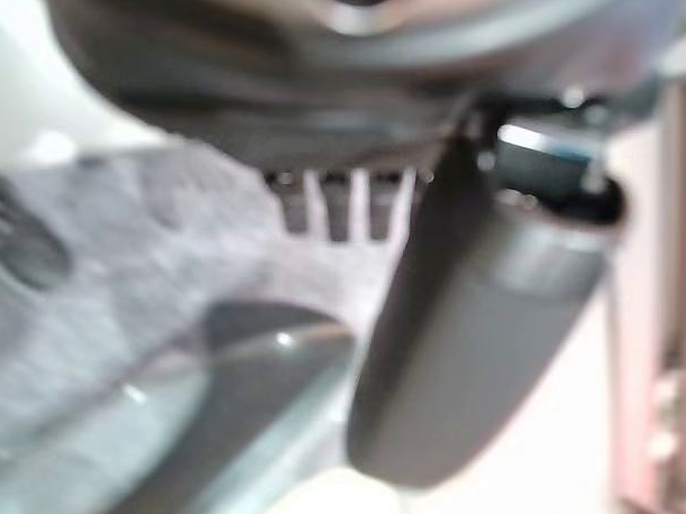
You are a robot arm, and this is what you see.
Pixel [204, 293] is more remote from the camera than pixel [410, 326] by 50.7 centimetres.
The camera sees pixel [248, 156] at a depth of 7.7 centimetres.
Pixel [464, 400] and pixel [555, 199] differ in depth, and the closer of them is pixel [555, 199].
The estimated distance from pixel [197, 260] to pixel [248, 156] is 53.6 centimetres.
